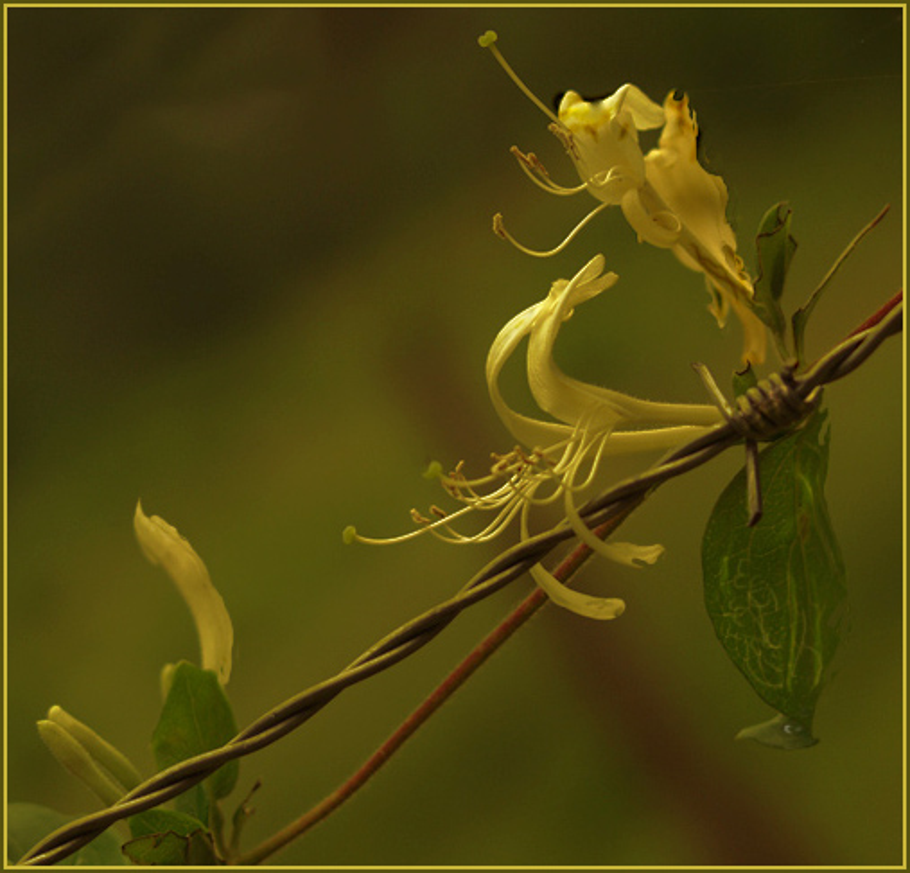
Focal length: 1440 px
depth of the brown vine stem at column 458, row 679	19.8 centimetres
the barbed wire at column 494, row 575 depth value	18.2 centimetres
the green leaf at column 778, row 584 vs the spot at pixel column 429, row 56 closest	the green leaf at column 778, row 584
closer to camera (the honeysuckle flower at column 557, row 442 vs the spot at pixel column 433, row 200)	the honeysuckle flower at column 557, row 442
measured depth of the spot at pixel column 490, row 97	23.1 centimetres
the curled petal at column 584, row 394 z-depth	18.0 centimetres
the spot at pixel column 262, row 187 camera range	24.5 centimetres
